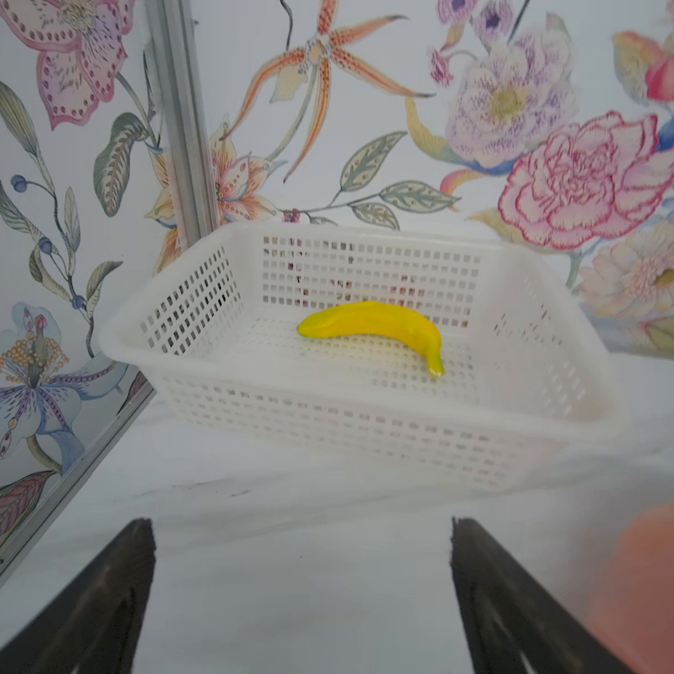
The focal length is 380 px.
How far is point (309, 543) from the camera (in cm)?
25.6
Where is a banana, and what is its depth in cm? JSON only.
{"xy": [400, 324], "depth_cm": 41.2}
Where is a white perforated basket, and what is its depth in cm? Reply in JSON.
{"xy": [524, 394], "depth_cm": 30.4}
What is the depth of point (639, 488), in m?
0.29
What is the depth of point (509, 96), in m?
0.38
